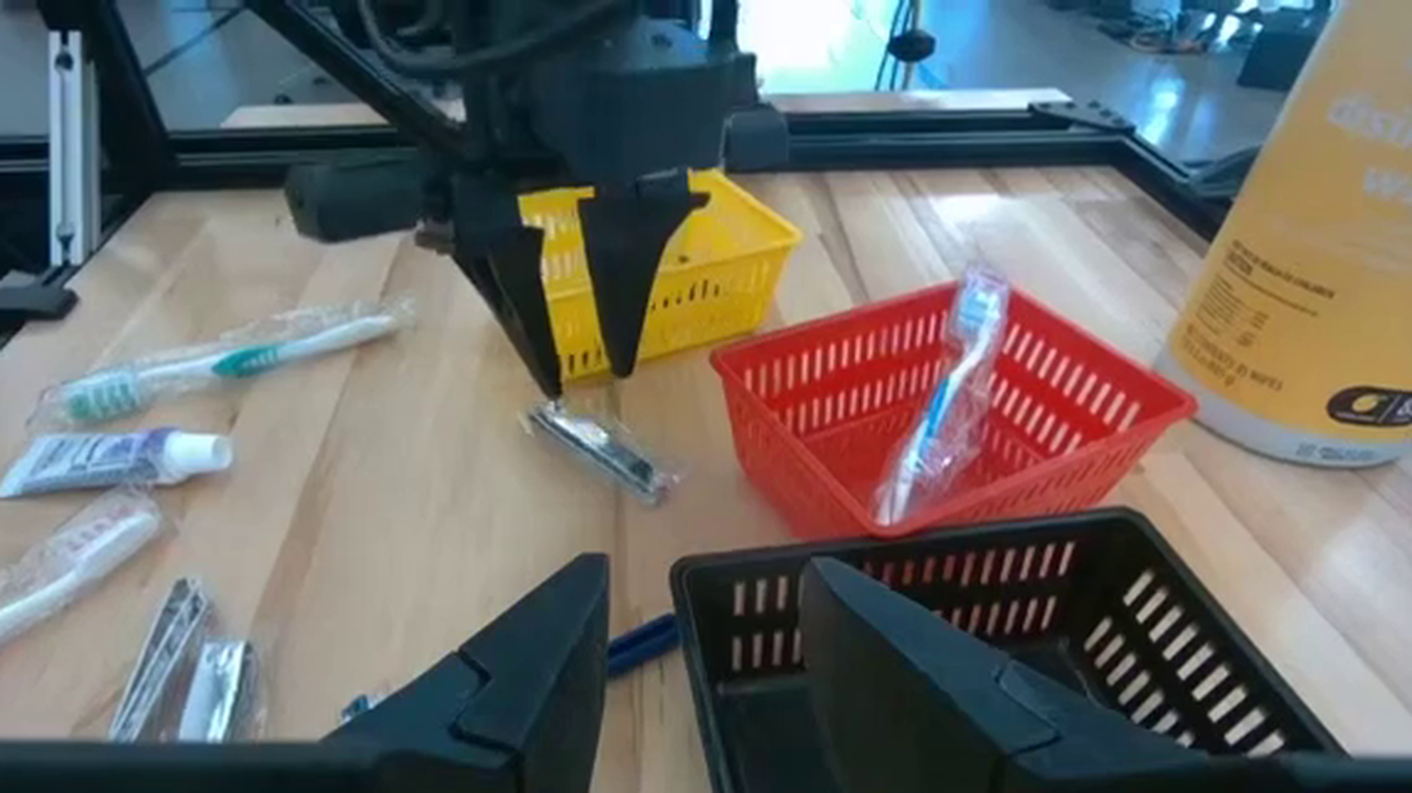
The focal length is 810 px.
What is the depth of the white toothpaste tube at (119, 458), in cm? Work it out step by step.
True span ≈ 9.9 cm
Endpoints: (13, 467), (229, 449)
Span in pixels = sqrt((229 - 13)^2 + (467 - 449)^2) = 217 px
Distance from the camera = focal length * true span / span in pixels = 810 * 9.9 / 217 = 37.0 cm
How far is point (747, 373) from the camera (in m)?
0.330
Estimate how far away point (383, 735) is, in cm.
6.0
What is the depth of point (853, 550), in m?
0.249
